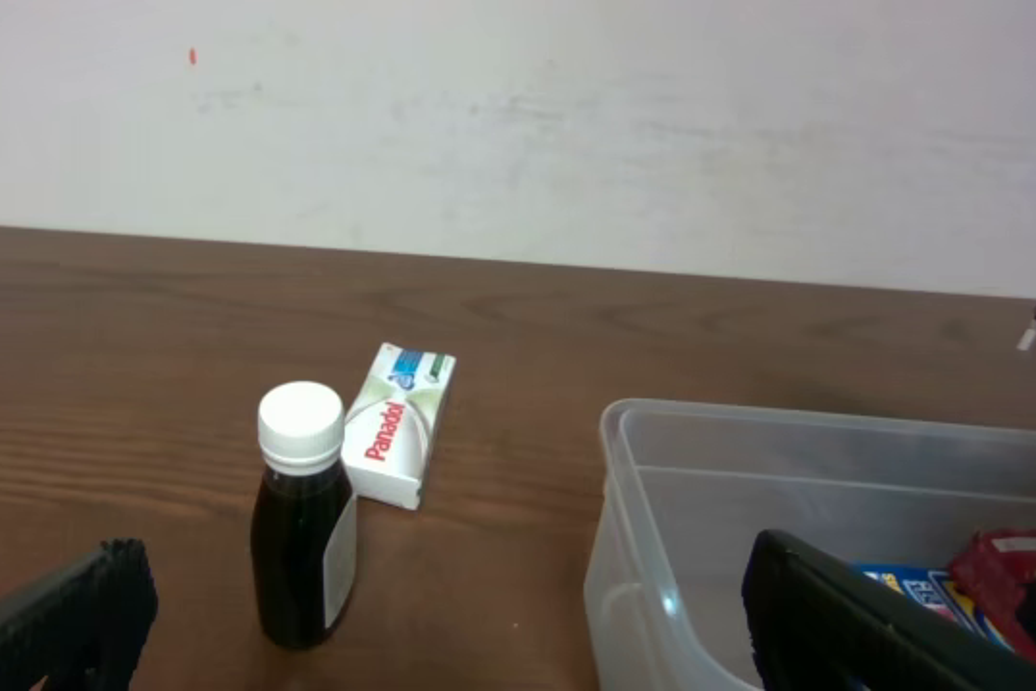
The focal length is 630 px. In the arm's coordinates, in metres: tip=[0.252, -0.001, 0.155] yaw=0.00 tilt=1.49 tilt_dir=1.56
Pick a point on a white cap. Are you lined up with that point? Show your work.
White cap: pixel (299, 409)
Where the gripper would land if it went straight down: below the image
Offset right in the image ≈ -0.041 m
Offset up in the image ≈ 0.112 m
Image right, in the arm's axes = (cos(yaw), sin(yaw)) = (cos(0.00), sin(0.00)) = (1.000, 0.000)
Image up, in the arm's axes = (-sin(yaw), cos(yaw)) = (0.000, 1.000)
Move = offset right × image right + offset up × image up = -0.041 × (1.000, 0.000) + 0.112 × (0.000, 1.000) = (-0.041, 0.112) m
New position = tip + move = (0.252, -0.001) + (-0.041, 0.112) = (0.211, 0.111) m
Distance to move = √((-0.041)² + 0.112²) = 0.119 m
Lined up (within 0.02 m)? 0.119 ≥ 0.02, so no
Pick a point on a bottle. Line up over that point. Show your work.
Bottle: pixel (303, 526)
Where the gripper would land if it went straight down: below the image
Offset right in the image ≈ -0.037 m
Offset up in the image ≈ 0.095 m
Image right, in the arm's axes = (cos(yaw), sin(yaw)) = (cos(0.00), sin(0.00)) = (1.000, 0.000)
Image up, in the arm's axes = (-sin(yaw), cos(yaw)) = (0.000, 1.000)
Move = offset right × image right + offset up × image up = -0.037 × (1.000, 0.000) + 0.095 × (0.000, 1.000) = (-0.037, 0.095) m
New position = tip + move = (0.252, -0.001) + (-0.037, 0.095) = (0.215, 0.094) m
Distance to move = √((-0.037)² + 0.095²) = 0.102 m
Lined up already (within 0.02 m)? 0.102 ≥ 0.02, so no
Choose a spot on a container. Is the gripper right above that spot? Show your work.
Container: pixel (884, 487)
Where the gripper would land if it went straight down: below the image
Offset right in the image ≈ 0.201 m
Offset up in the image ≈ 0.131 m
Image right, in the arm's axes = (cos(yaw), sin(yaw)) = (cos(0.00), sin(0.00)) = (1.000, 0.000)
Image up, in the arm's axes = (-sin(yaw), cos(yaw)) = (0.000, 1.000)
Move = offset right × image right + offset up × image up = 0.201 × (1.000, 0.000) + 0.131 × (0.000, 1.000) = (0.201, 0.131) m
New position = tip + move = (0.252, -0.001) + (0.201, 0.131) = (0.453, 0.130) m
Distance to move = √(0.201² + 0.131²) = 0.240 m
Lined up (within 0.02 m)? 0.240 ≥ 0.02, so no
